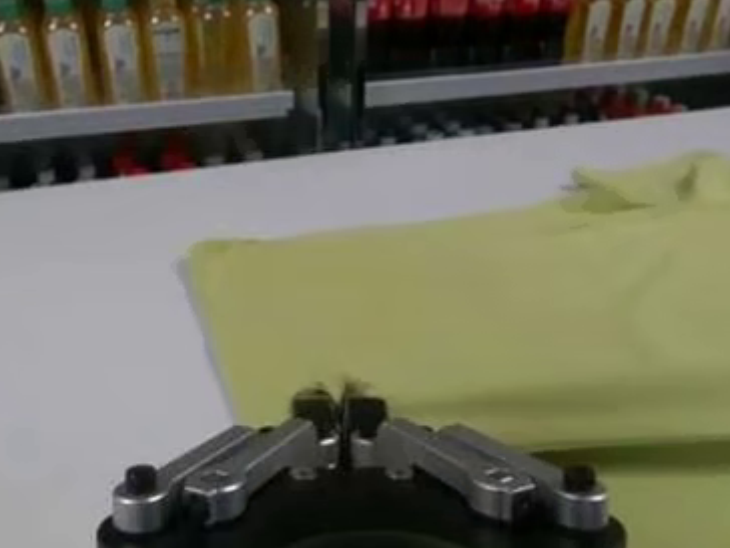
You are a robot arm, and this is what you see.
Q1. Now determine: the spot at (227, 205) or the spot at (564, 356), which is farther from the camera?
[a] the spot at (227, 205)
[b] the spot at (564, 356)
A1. a

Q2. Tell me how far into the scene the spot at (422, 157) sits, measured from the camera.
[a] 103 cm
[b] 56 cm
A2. b

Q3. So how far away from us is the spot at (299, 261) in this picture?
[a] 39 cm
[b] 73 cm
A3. a

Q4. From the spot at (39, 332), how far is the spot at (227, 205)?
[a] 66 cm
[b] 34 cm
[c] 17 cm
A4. c

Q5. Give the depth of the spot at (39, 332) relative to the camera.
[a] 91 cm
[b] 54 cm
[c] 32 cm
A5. c

